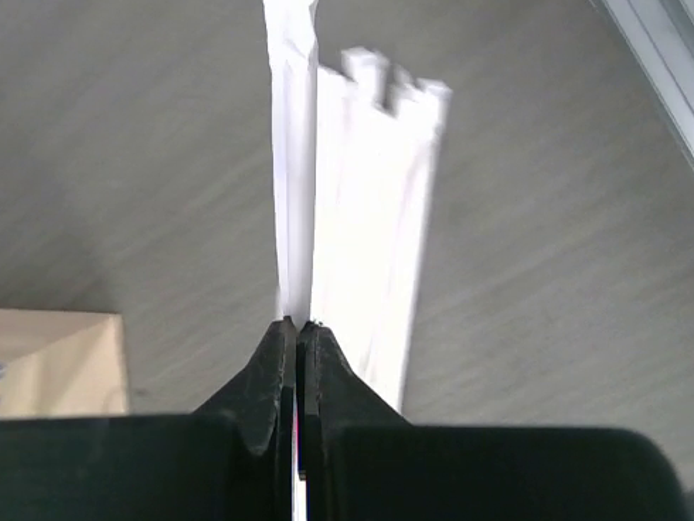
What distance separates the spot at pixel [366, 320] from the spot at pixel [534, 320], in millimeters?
95 millimeters

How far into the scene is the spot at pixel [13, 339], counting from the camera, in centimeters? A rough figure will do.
34 centimeters

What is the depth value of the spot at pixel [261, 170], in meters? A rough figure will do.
0.34 meters

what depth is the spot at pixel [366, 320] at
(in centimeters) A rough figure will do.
33 centimeters

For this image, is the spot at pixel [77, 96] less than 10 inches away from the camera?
nope

